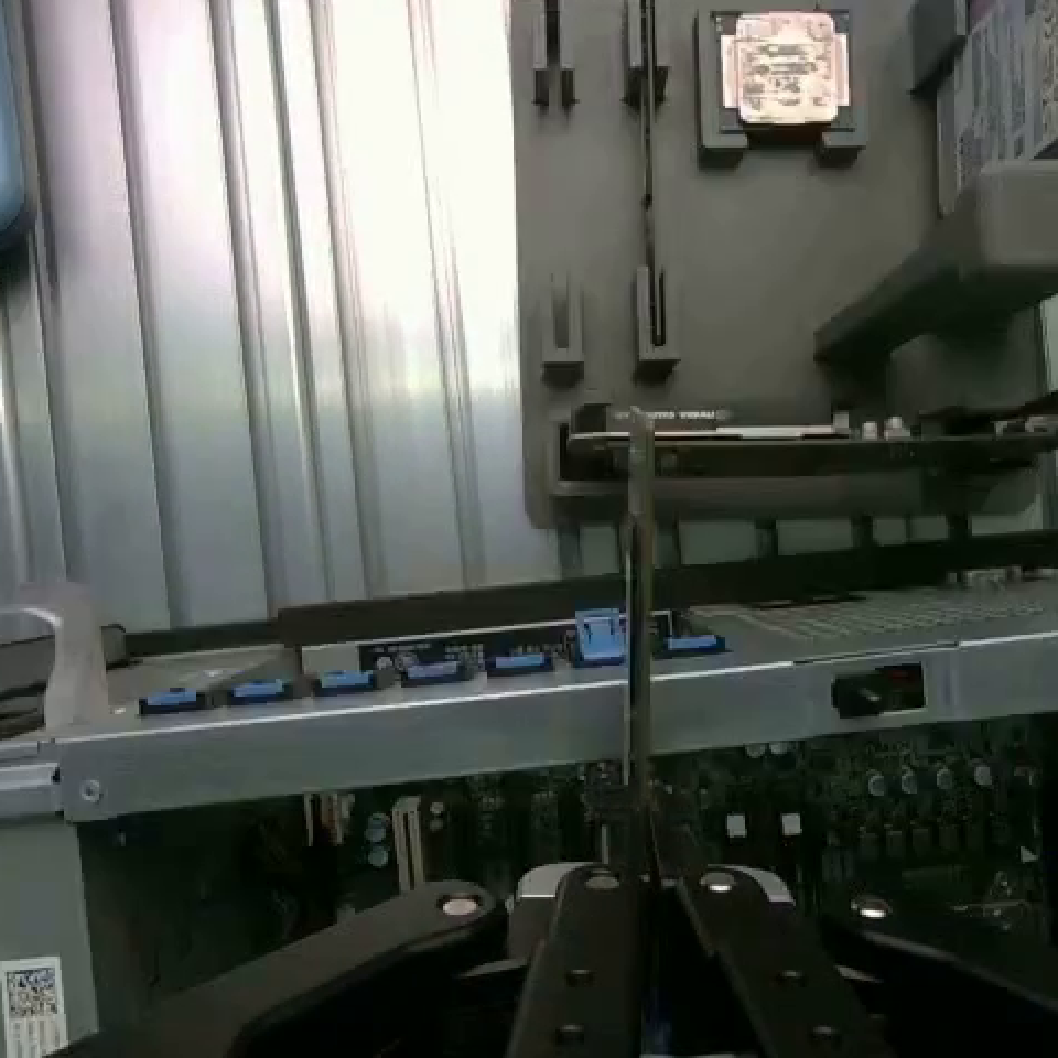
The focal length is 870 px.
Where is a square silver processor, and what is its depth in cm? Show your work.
Pixel: (787, 56)
Endpoints: (724, 68), (847, 68)
Span in pixels = 847 - 724 = 123 px
Physical span ~ 4.8 cm
Distance from the camera = focal length * physical span / span in pixels = 870 * 4.8 / 123 = 34.0 cm
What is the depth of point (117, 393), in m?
0.34
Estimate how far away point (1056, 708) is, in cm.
18.4
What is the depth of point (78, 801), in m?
0.18
